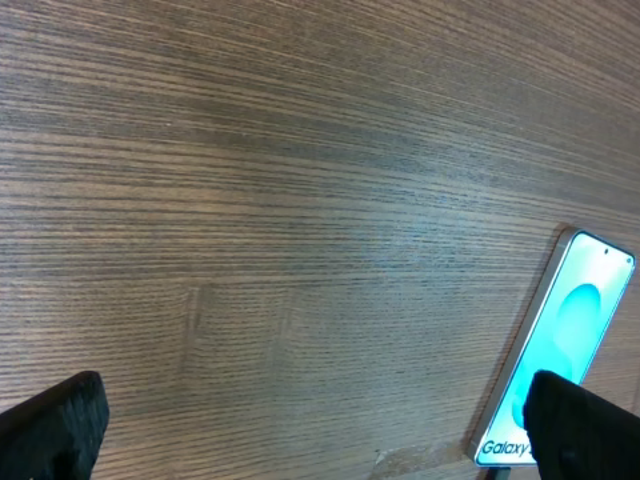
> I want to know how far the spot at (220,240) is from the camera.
Close to 5.9 in.
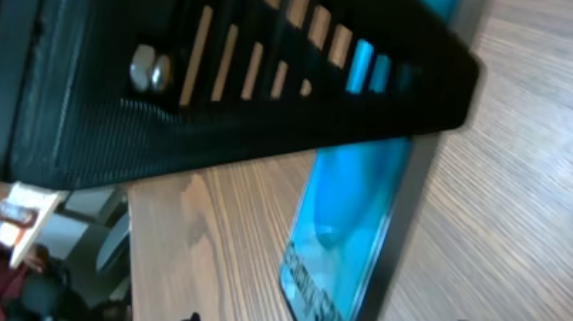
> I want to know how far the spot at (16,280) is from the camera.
Close to 84.5 in.
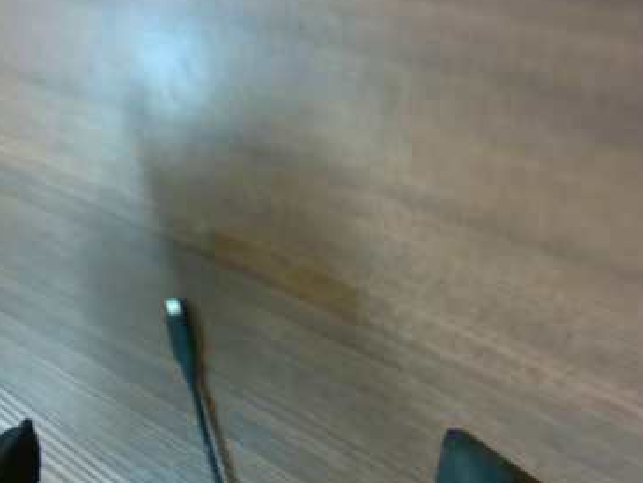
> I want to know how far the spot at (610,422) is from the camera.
Close to 9.1 in.
